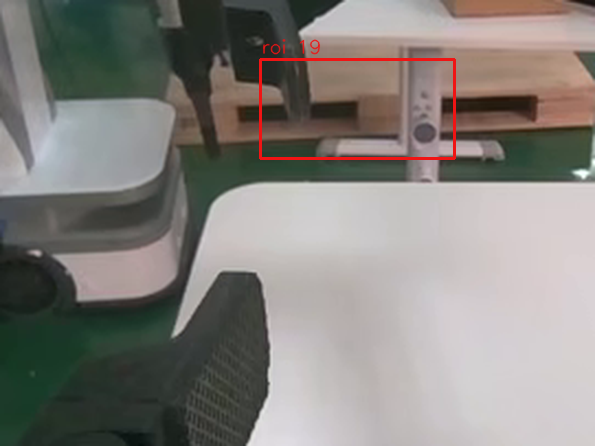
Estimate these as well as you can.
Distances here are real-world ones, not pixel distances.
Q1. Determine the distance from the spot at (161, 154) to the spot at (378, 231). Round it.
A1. roughly 133 centimeters

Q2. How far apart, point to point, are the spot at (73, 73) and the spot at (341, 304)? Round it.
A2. Close to 259 centimeters.

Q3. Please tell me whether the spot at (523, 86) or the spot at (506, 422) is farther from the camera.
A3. The spot at (523, 86) lies farther out.

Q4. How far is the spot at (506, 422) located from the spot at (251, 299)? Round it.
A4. I get 54 centimeters.

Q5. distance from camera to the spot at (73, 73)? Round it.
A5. 323 centimeters, roughly.

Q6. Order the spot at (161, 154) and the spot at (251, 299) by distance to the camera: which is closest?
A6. The spot at (251, 299).

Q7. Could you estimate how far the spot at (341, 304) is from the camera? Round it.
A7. Looks like 79 centimeters.

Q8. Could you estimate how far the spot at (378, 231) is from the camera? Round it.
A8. 87 centimeters.

